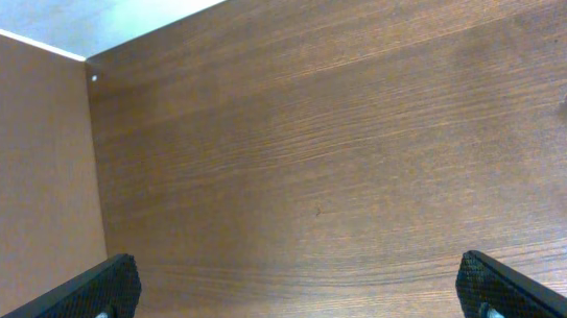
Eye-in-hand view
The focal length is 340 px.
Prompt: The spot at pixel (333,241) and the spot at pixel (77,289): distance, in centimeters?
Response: Just about 36.7 cm.

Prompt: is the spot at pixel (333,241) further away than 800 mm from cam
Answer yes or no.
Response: no

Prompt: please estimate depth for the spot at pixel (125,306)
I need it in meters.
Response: 0.092 m or so.

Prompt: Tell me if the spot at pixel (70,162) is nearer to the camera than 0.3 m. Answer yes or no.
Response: no

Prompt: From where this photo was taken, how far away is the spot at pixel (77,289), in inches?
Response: Somewhere near 2.9 in.

